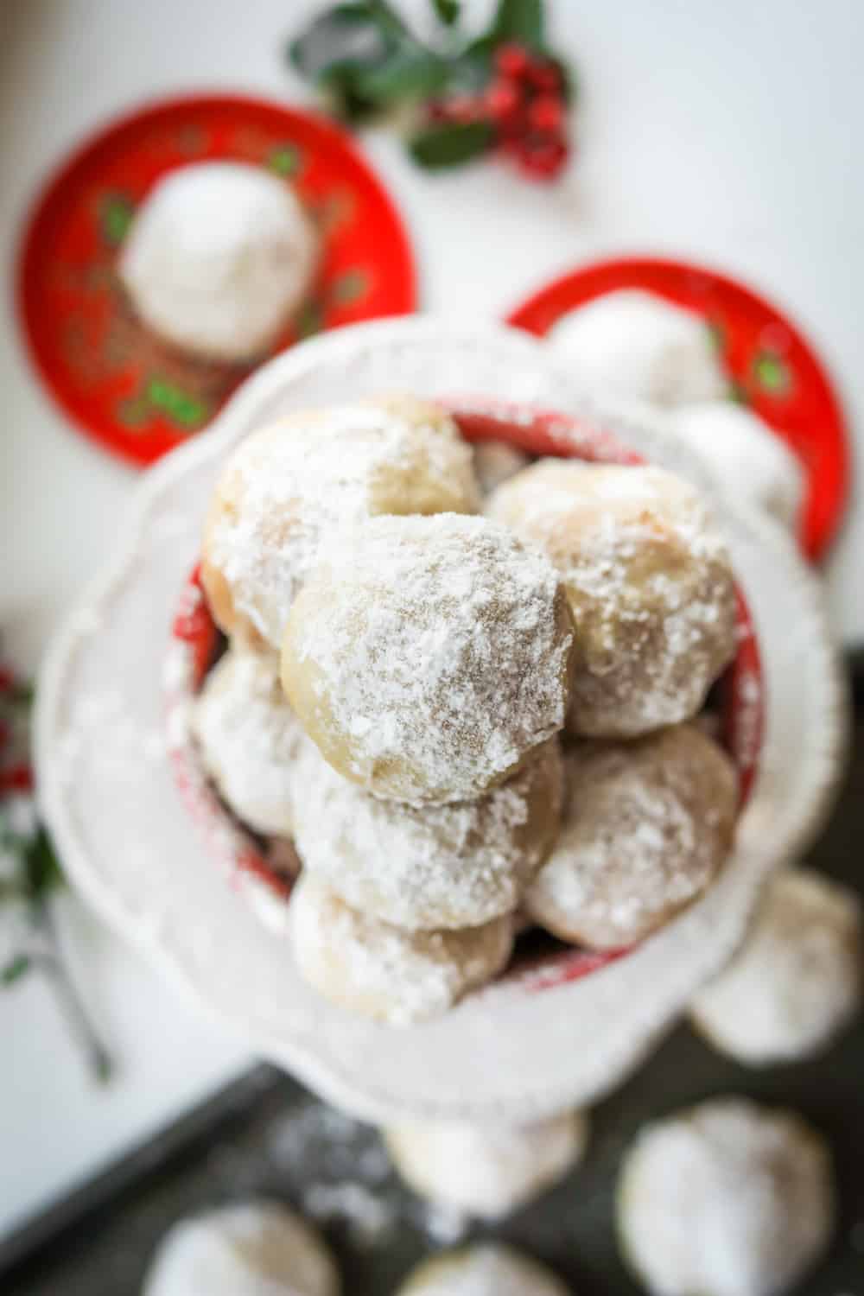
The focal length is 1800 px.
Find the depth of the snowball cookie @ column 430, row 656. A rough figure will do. 26 cm
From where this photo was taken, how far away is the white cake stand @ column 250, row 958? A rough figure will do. 38 cm
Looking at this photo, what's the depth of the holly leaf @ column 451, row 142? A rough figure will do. 44 cm
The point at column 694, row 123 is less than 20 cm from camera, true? No
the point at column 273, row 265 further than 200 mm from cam Yes
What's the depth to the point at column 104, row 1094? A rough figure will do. 46 cm
